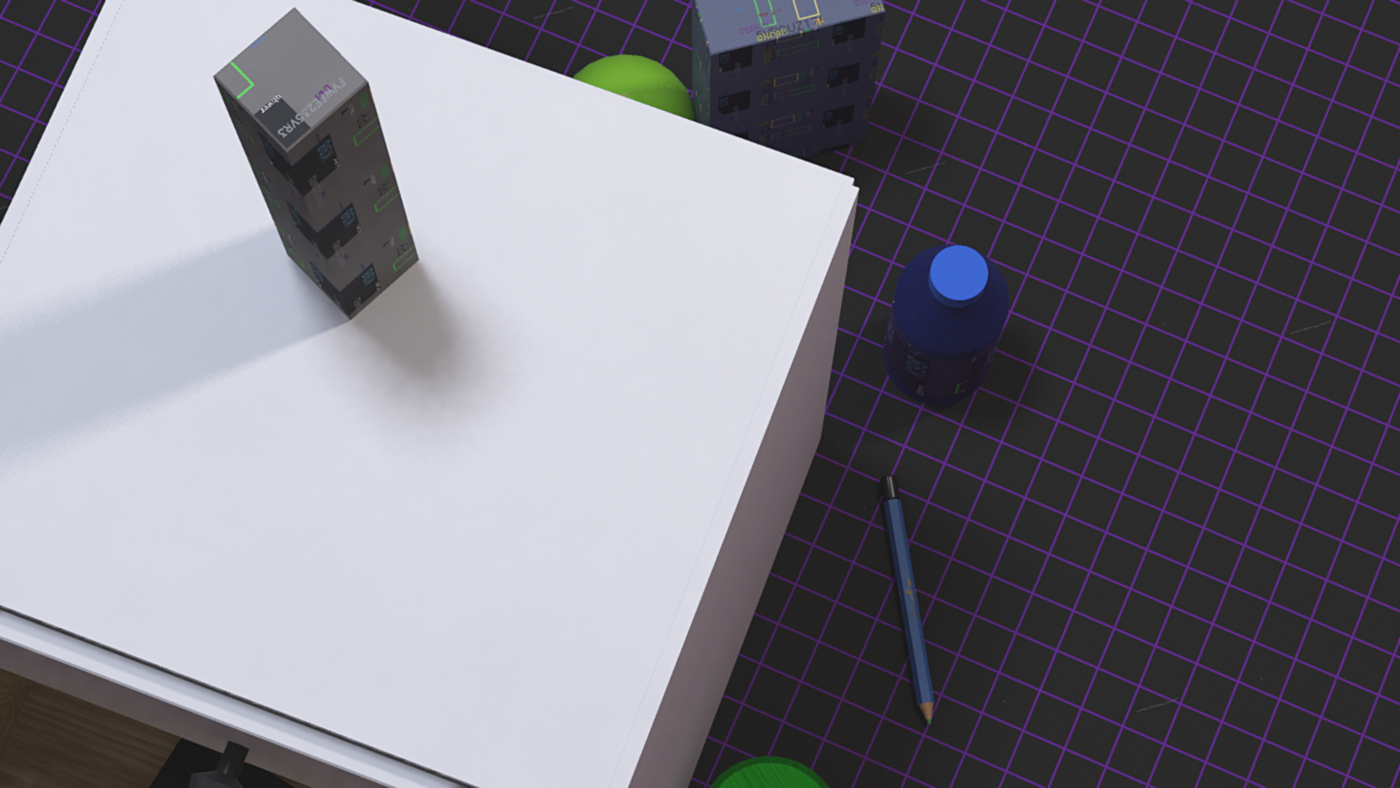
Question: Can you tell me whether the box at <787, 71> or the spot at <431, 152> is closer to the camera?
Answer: The spot at <431, 152>

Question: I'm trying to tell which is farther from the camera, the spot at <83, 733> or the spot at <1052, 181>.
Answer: The spot at <1052, 181>

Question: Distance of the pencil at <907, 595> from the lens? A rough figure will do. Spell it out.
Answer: Five feet

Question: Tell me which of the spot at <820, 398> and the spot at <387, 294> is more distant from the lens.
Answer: The spot at <820, 398>

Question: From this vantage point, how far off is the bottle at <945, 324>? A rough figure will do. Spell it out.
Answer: Five feet

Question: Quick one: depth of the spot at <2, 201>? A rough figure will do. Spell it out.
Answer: Six feet

